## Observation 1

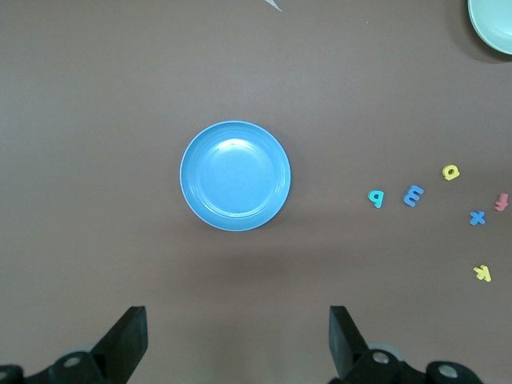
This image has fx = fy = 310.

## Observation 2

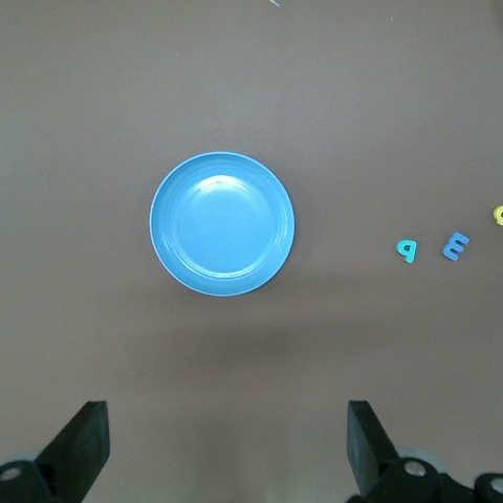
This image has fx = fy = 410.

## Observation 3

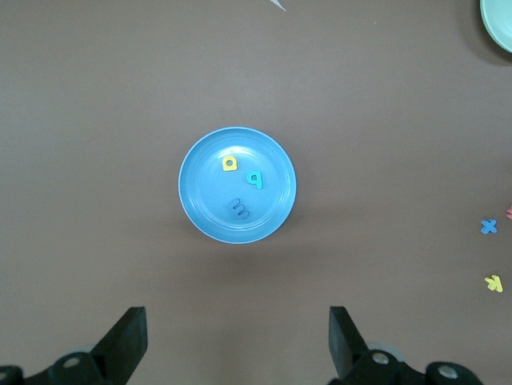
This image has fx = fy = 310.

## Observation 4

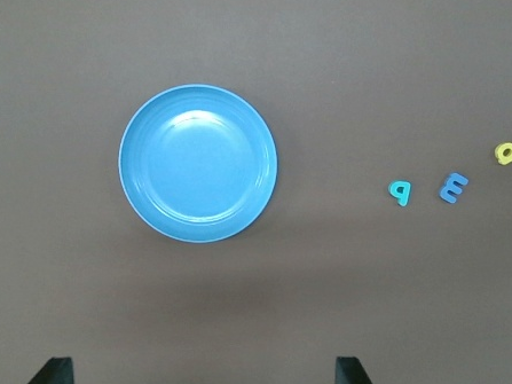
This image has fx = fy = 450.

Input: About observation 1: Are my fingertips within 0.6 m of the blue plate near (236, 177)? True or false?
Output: true
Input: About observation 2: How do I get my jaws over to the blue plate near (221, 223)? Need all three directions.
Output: 0.037 m to the left, 0.072 m up, 0.416 m forward
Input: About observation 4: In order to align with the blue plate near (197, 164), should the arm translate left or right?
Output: left
